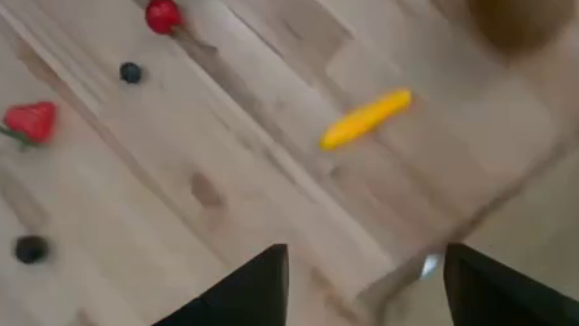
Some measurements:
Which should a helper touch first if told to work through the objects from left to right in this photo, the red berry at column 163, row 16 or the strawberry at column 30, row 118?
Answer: the strawberry
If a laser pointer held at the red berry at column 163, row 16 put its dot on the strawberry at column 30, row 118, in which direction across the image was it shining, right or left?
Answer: left
